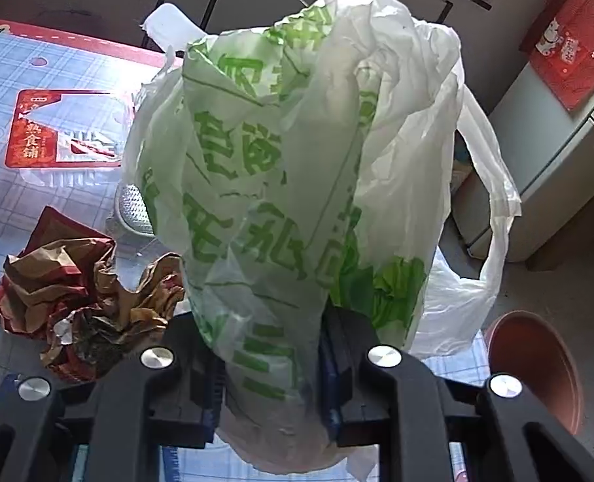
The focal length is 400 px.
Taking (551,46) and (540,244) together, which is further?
(540,244)

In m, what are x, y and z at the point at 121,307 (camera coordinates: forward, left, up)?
(0.266, 0.123, -0.050)

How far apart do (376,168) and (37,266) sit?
0.28 meters

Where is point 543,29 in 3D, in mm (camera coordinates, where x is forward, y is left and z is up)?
(1342, -1110, 872)

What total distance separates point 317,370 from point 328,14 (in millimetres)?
86

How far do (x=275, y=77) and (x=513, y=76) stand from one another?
6.755 ft

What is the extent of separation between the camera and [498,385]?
0.233 ft

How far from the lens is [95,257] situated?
0.29 meters

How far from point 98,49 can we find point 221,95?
0.59 meters

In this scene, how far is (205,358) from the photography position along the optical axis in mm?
85

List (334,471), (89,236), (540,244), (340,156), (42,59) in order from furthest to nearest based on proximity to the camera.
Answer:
(540,244) > (42,59) > (334,471) > (89,236) > (340,156)

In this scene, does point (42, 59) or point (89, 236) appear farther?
point (42, 59)

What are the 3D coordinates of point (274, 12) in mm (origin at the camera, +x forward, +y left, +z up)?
(1281, 72, 819)

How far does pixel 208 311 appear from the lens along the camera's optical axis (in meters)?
0.09

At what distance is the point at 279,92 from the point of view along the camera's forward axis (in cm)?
8.2

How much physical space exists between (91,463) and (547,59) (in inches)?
73.29

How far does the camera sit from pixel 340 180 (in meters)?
0.08

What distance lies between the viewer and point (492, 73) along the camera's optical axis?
165.0 centimetres

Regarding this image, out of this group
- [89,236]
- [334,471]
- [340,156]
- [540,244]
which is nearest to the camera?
[340,156]

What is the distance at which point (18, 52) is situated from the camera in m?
0.45

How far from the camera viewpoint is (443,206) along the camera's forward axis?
111 mm

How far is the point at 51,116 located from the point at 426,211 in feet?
1.34

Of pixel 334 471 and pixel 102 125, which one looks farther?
pixel 102 125
